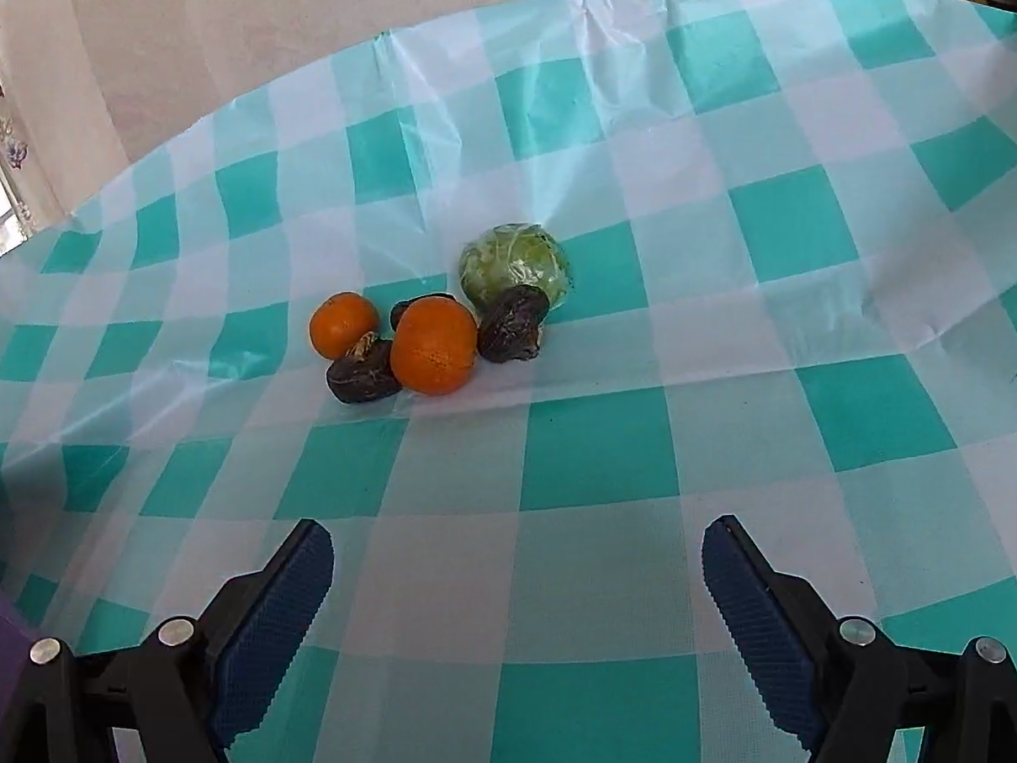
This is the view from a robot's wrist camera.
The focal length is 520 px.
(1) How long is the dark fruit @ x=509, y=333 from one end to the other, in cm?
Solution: ~3.8 cm
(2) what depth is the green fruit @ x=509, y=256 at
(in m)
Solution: ~0.259 m
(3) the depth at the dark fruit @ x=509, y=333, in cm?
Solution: ~23.4 cm
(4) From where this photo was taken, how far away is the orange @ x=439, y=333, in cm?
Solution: ~22.6 cm
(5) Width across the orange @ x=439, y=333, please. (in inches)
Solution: ~1.5 in
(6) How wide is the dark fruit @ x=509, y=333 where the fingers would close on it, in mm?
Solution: ~26 mm
